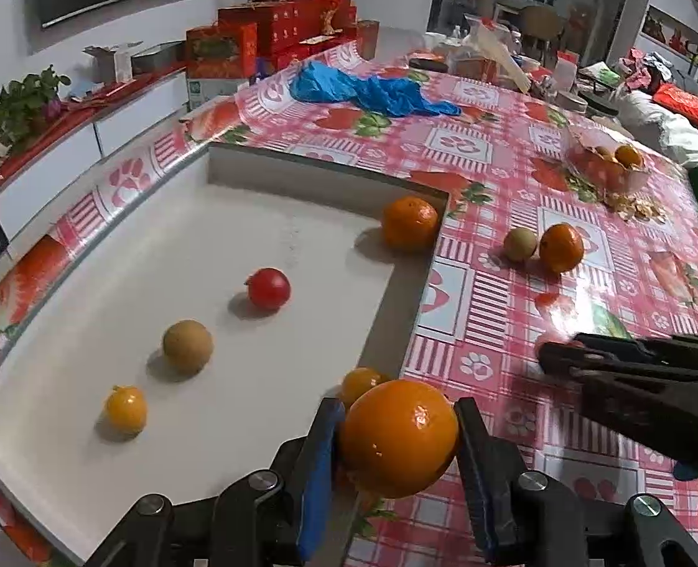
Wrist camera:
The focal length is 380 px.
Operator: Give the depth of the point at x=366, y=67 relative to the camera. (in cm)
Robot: 61.2
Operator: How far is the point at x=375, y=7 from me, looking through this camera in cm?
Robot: 358.7
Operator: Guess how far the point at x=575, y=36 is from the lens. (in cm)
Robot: 364.5
